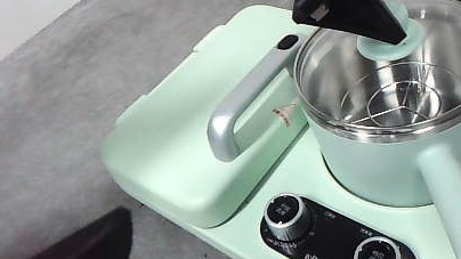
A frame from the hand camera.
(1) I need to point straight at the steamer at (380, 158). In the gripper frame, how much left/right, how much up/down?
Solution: right by 57 mm, down by 96 mm
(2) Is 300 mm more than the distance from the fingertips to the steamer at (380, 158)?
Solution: yes
